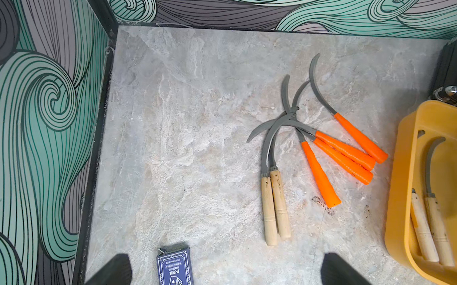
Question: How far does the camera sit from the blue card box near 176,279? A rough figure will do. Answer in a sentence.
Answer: The picture puts the blue card box near 176,279 at a depth of 38 cm.

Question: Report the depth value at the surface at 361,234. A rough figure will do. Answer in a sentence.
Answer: The surface at 361,234 has a depth from the camera of 45 cm.

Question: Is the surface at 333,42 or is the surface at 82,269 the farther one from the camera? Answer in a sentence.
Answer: Between the surface at 82,269 and the surface at 333,42, the one that lies farther from the camera is the surface at 333,42.

